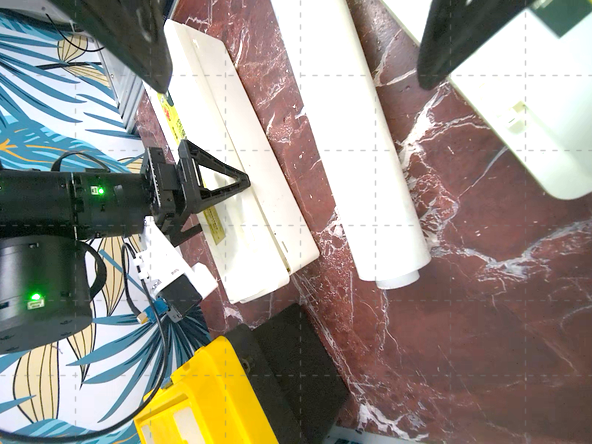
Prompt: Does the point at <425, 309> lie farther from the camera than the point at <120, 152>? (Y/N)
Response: N.

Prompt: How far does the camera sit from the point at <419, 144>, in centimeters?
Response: 23.8 cm.

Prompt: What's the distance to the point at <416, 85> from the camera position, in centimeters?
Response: 23.1 cm.

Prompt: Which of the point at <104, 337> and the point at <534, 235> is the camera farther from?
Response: The point at <104, 337>.

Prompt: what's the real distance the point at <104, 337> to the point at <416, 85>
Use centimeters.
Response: 67.0 cm.

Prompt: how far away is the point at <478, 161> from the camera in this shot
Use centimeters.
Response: 21.2 cm.

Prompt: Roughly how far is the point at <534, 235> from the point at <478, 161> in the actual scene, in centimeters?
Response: 6.9 cm.

